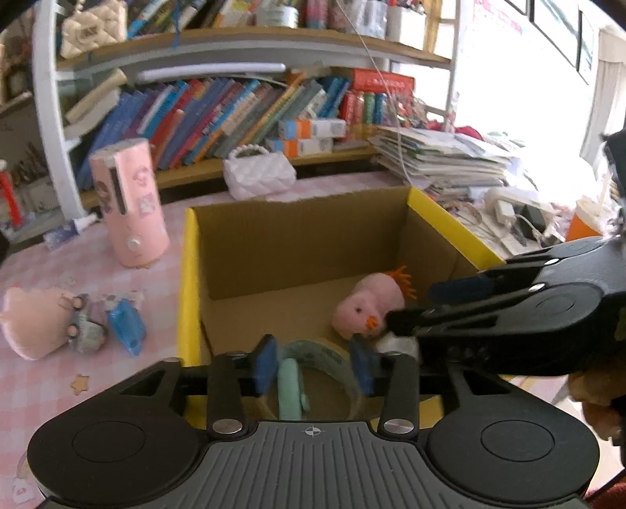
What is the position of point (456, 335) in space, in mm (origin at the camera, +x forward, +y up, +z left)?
(111, -27, -60)

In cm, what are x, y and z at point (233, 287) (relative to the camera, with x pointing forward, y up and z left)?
(31.7, -1.9, 9.0)

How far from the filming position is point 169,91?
17.85 inches

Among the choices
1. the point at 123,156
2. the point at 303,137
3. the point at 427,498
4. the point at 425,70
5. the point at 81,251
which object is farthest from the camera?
the point at 425,70

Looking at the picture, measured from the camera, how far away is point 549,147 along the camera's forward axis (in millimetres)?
1434

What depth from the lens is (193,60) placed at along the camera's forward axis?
1.586 ft

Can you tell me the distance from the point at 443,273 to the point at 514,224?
0.332 m

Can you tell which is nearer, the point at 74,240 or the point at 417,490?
the point at 417,490

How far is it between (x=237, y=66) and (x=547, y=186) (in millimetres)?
1694

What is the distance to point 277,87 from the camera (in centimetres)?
55.5

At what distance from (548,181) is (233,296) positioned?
1.837 metres

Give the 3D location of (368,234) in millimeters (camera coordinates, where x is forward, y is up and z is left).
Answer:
(327, 41, -61)

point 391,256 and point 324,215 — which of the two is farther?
point 391,256

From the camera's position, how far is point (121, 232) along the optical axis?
32.0 cm

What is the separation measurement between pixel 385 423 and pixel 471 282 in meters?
0.152

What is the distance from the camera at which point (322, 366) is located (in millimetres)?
242

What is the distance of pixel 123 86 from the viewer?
403 mm

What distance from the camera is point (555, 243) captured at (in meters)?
0.423

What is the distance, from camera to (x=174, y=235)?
16.57 inches

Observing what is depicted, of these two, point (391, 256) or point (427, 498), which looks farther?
point (391, 256)

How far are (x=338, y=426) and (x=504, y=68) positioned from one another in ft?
5.670

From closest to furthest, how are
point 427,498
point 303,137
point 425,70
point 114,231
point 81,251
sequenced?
point 427,498, point 114,231, point 81,251, point 303,137, point 425,70

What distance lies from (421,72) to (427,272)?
2.992ft
